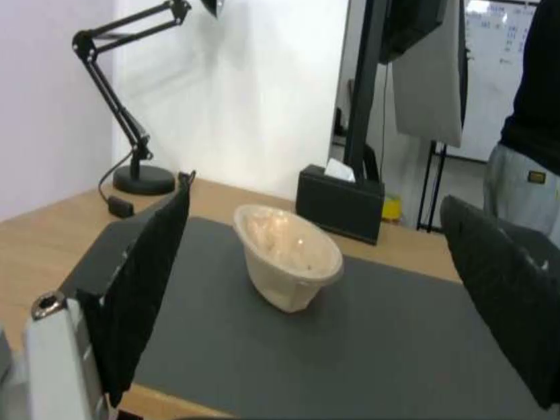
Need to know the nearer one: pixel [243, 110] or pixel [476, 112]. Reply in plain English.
Pixel [243, 110] is nearer.

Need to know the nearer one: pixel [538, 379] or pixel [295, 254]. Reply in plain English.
Pixel [538, 379] is nearer.

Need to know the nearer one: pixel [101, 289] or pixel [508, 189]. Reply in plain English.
Pixel [101, 289] is nearer.

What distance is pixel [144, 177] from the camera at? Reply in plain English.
That's 815 millimeters.

